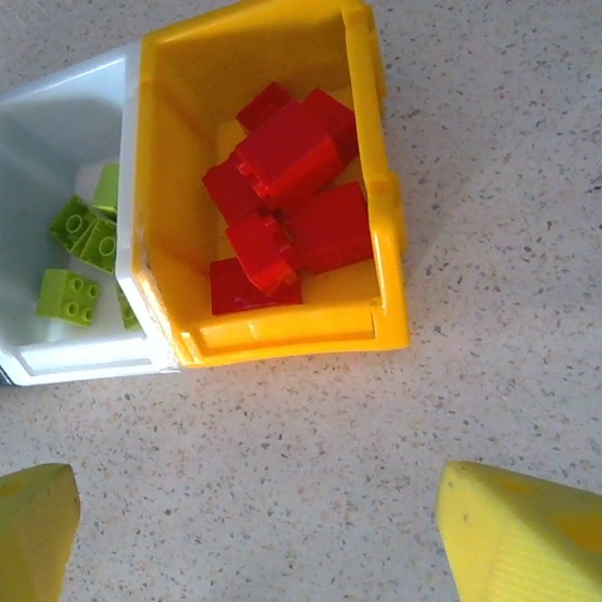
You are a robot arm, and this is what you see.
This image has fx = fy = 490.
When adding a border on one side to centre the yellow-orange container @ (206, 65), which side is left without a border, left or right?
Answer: right
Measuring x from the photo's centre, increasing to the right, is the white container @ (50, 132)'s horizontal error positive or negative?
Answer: negative
